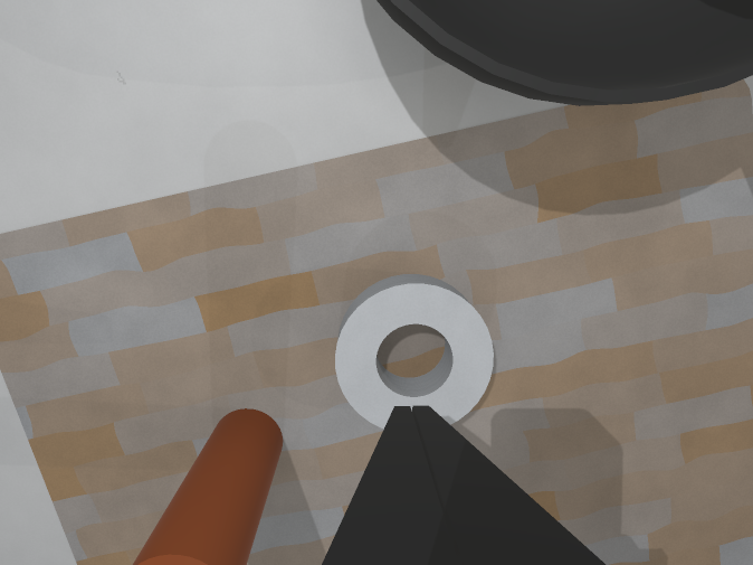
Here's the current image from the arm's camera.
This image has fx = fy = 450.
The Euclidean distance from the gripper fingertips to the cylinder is seventy-one millimetres.
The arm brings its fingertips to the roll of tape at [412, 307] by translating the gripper five millimetres to the right, twenty-six millimetres up and forty-three millimetres forward.
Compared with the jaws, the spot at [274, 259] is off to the left.
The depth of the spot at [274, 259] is one hundred ninety-nine millimetres.
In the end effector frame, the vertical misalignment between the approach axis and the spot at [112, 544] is ninety-eight millimetres down.
